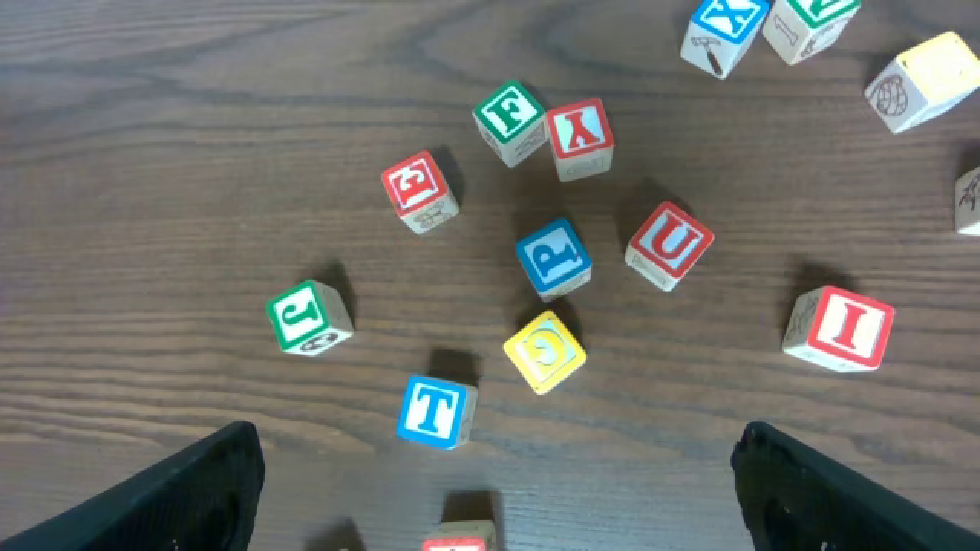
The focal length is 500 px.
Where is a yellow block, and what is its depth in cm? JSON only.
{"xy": [940, 63], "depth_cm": 23.6}
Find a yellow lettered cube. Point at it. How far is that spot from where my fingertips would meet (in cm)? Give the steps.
Where the fingertips would meet: pixel (488, 452), depth: about 9.5 cm
Yellow lettered cube: pixel (545, 352), depth: about 23.7 cm
Ahead = object depth - fingertip depth = 23.7 - 9.5 = 14.2 cm
Right of the fingertips: about 2.6 cm
Down from the fingertips: about 0.3 cm
Distance = sqrt(ahead^2 + right^2 + down^2) = sqrt(14.2^2 + 2.6^2 + 0.3^2) = 14.4 cm
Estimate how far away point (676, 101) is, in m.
0.286
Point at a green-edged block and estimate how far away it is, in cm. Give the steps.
Pixel: (308, 312)
Edge pixels: (276, 335), (342, 303)
Size in pixels = sqrt((342 - 276)^2 + (335 - 303)^2) = 73 px
Actual size: about 3.8 cm
Depth = focal length * actual size / size in pixels = 500 * 3.8 / 73 = 26.0 cm
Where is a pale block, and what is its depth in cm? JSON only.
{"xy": [838, 331], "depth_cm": 21.8}
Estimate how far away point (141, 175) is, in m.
0.339
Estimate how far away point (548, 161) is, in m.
0.291
